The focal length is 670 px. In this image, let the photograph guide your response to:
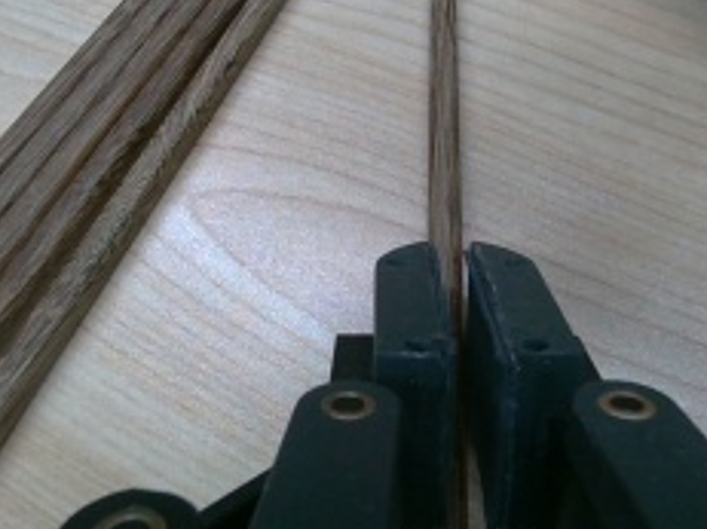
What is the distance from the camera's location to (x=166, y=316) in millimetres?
120

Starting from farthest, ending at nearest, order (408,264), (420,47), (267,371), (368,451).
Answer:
(420,47) → (267,371) → (408,264) → (368,451)

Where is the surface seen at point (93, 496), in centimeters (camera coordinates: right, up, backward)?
(-4.1, -3.7, -10.9)

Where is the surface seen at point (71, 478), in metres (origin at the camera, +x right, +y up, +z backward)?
(-0.045, -0.035, -0.111)

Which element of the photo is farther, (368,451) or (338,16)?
(338,16)

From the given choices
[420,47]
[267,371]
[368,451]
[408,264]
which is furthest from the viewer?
[420,47]

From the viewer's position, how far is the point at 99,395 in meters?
0.116

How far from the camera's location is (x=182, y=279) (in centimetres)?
12.3

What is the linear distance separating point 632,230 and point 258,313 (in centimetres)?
6.9

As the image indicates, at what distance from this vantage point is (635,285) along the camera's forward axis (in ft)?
0.375

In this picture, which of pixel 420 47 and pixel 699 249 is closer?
pixel 699 249

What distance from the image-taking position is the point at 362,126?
0.131 m

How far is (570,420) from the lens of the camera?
6.9cm

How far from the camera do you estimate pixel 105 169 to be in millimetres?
127

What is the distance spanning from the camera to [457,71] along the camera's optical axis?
0.134 metres

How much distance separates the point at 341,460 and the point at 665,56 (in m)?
0.113

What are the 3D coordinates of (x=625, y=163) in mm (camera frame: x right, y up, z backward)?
(52, 19, -123)

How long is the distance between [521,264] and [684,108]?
63 mm

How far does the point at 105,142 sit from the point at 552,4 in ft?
0.315

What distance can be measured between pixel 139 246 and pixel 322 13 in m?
0.063

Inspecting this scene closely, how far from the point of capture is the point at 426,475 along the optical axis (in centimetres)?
7.7

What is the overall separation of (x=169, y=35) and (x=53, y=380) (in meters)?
0.072

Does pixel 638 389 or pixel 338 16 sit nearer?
pixel 638 389
